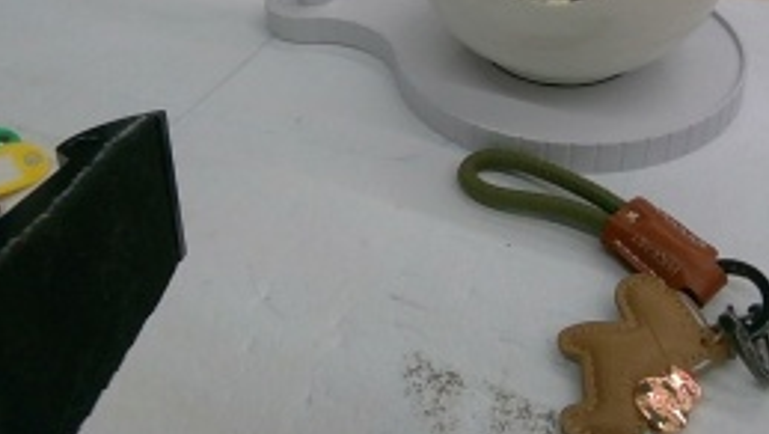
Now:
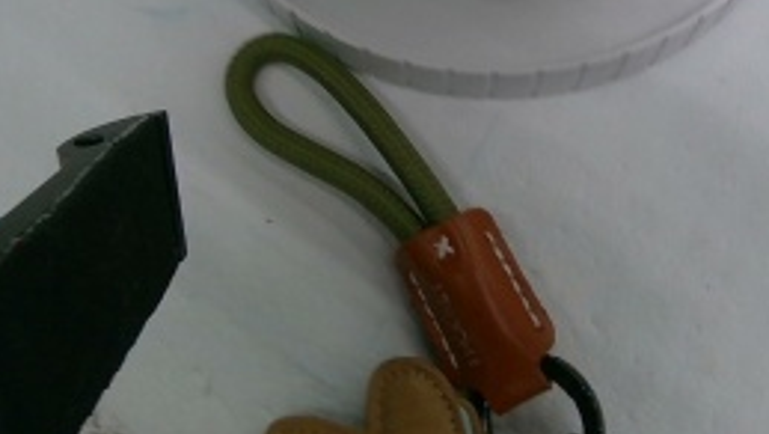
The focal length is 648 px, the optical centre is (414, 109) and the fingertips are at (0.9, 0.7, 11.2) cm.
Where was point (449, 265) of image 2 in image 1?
[641, 221]
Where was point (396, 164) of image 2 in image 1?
[579, 192]
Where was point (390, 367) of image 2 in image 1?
[625, 282]
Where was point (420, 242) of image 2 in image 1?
[614, 219]
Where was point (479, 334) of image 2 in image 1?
[674, 253]
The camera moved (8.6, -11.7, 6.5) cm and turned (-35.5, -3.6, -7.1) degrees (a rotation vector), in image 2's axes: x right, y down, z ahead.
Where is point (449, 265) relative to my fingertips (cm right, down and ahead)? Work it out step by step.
In image 1: (641, 221)
Lens distortion: small
Corrected for the turn = (641, 221) rotated by (35.5, 3.6, 7.1) degrees = (719, -169)
Disparity in y = -169 - 265 = -434 px
Pixels from centre = -169 - 109 = -278 px
Depth = (focal length * move down - pixels from centre * move ahead) / disparity = (648 * (-11.7) - (-278) * 6.5) / (-434) = (-7581.6 - (-1807)) / (-434) = -5774.6 / (-434) = 13.3 cm
Right of the camera = (x - centre x) * depth / focal length = (449 - 414) * 13.3 / 648 = 0.7 cm
Down from the camera = (y - centre y) * depth / focal length = (265 - 109) * 13.3 / 648 = 3.2 cm
Offset = (right, down, depth) - fingertips = (0.7, 3.2, 13.3) - (0.9, 0.7, 11.2) = (-0.2, 2.5, 2.1) cm
Is that point where the fingertips would close? no
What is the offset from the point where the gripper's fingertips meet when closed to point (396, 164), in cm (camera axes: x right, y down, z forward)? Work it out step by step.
In image 1: (579, 192)
Lens distortion: small
Corrected for the turn = (579, 192) rotated by (35.5, 3.6, 7.1) degrees = (661, -212)
Disparity in y = -212 - 164 = -376 px
Pixels from centre = -212 - 109 = -321 px
Depth = (focal length * move down - pixels from centre * move ahead) / disparity = (648 * (-11.7) - (-321) * 6.5) / (-376) = (-7581.6 - (-2086.5)) / (-376) = -5495.1 / (-376) = 14.6 cm
Right of the camera = (x - centre x) * depth / focal length = (396 - 414) * 14.6 / 648 = -0.4 cm
Down from the camera = (y - centre y) * depth / focal length = (164 - 109) * 14.6 / 648 = 1.2 cm
Offset = (right, down, depth) - fingertips = (-0.4, 1.2, 14.6) - (0.9, 0.7, 11.2) = (-1.3, 0.5, 3.4) cm
Is that point where the fingertips would close? no
